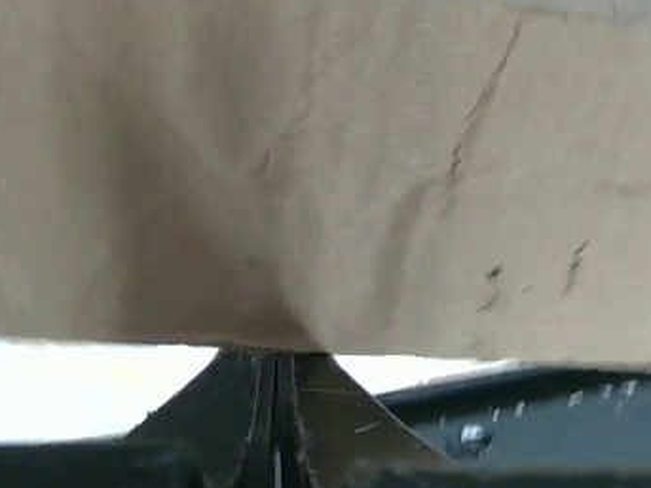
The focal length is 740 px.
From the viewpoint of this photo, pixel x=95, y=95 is twelve centimetres away.
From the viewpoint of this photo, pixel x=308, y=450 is eight centimetres away.
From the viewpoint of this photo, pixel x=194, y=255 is thirteen centimetres away.
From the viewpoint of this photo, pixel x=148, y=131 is twelve centimetres away.
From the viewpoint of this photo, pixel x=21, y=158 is twelve centimetres away.
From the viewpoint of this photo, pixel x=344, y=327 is fifteen centimetres away.
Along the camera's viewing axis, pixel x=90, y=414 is twenty-four centimetres out.
